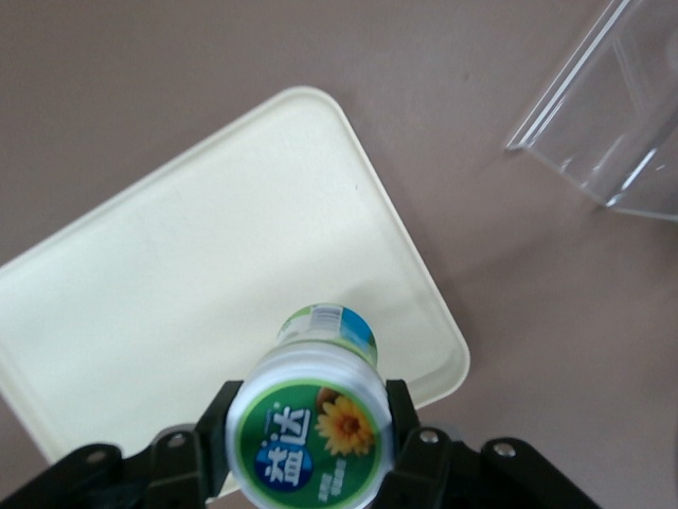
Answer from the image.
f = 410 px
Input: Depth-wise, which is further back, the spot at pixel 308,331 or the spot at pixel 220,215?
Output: spot at pixel 220,215
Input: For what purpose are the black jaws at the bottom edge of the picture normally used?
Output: They are normally used to grasp and hold objects.
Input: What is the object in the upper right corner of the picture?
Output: It is a clear plastic container, only partly in view.
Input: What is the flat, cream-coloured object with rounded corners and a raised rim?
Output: It is a shallow tray.
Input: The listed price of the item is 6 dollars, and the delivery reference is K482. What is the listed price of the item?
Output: The listed price of the item is 6 dollars.
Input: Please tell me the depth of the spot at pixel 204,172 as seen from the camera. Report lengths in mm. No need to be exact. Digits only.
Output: 317
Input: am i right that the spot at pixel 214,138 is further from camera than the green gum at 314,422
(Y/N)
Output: Y
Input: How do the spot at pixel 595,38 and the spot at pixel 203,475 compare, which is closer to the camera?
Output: spot at pixel 203,475
